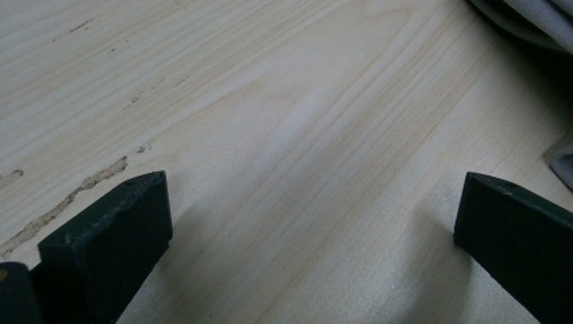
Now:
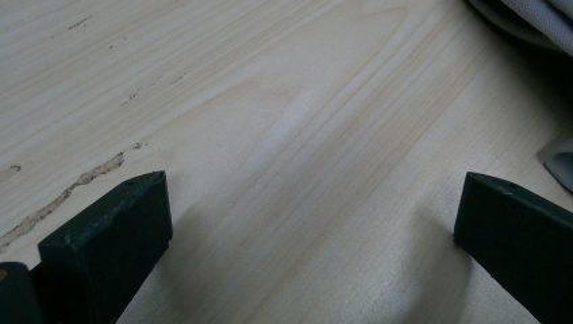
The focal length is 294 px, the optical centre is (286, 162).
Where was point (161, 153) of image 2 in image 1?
[165, 157]
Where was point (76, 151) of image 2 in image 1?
[79, 156]
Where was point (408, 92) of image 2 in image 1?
[412, 94]
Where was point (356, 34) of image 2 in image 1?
[359, 36]
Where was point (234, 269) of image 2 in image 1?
[240, 274]
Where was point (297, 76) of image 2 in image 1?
[301, 78]
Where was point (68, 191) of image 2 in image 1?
[71, 196]
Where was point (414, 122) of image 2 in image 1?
[418, 124]
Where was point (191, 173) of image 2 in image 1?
[195, 177]
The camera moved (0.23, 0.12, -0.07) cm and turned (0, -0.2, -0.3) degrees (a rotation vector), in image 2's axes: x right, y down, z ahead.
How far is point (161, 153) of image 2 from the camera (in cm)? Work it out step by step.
In image 1: (165, 157)
Lens distortion: small
Without the rotation = (165, 157) rotated by (0, 0.2, 0.3) degrees = (166, 156)
Shift in x = 166 − 161 = 5 px, too small to triangulate
Depth by eye ≈ 11.7 cm
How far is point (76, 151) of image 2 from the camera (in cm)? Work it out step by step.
In image 1: (79, 156)
Lens distortion: small
Without the rotation = (79, 156) rotated by (0, 0.2, 0.3) degrees = (81, 155)
Shift in x = 81 − 76 = 5 px, too small to triangulate
Depth by eye ≈ 11.7 cm
